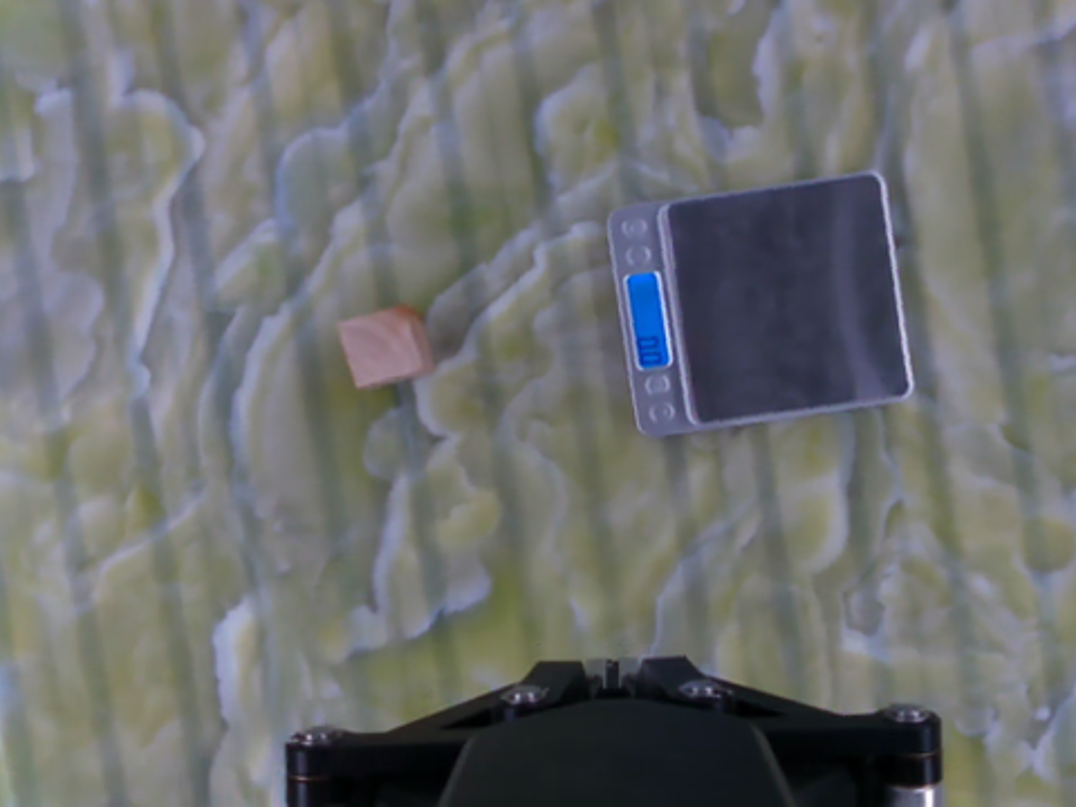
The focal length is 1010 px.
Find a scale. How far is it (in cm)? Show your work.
Location: (758, 283)
Endpoints: (622, 323), (898, 286)
Span in pixels = √((898 − 622)² + (323 − 286)²) = 278 px
Real span ≈ 12.6 cm
Depth = focal length × real span / span in pixels = 1010 × 12.6 / 278 = 45.8 cm
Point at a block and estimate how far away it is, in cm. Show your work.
Location: (384, 337)
Endpoints: (347, 356), (425, 337)
Span in pixels = √((425 − 347)² + (356 − 337)²) = 80 px
Real span ≈ 3.5 cm
Depth = focal length × real span / span in pixels = 1010 × 3.5 / 80 = 44.2 cm
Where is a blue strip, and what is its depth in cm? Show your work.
Location: (644, 283)
Endpoints: (642, 273), (655, 369)
Span in pixels = √((655 − 642)² + (369 − 273)²) = 97 px
Real span ≈ 4.4 cm
Depth = focal length × real span / span in pixels = 1010 × 4.4 / 97 = 45.8 cm
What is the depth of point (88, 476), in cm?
47.1
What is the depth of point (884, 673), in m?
0.478
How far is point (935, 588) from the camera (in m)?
0.477
